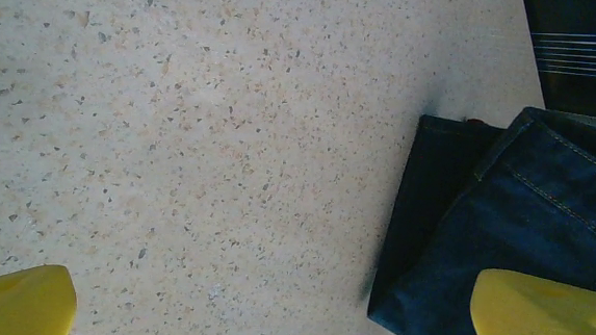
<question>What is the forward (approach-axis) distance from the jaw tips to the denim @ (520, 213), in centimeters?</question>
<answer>18.2 centimeters.</answer>
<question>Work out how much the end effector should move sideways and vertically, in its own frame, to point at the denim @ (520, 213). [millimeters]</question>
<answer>Move 189 millimeters right and 114 millimeters down.</answer>
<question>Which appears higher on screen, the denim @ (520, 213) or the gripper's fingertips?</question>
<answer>The denim @ (520, 213) is higher in the photo.</answer>
